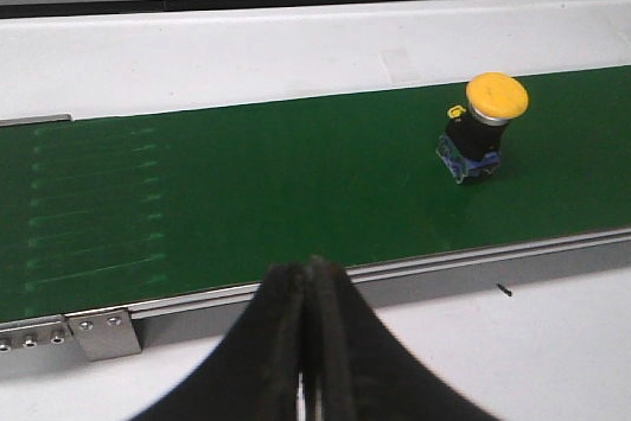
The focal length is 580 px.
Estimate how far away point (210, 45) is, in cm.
57.1
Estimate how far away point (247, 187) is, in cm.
39.3
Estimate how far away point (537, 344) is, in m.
0.414
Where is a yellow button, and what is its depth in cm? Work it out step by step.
Location: (496, 95)
Edge pixels: (467, 95), (527, 95)
Apparent size = 527 - 467 = 60 px
Actual size ≈ 3.7 cm
Distance from the camera = focal length · actual size / apparent size = 580 · 3.7 / 60 = 35.8 cm
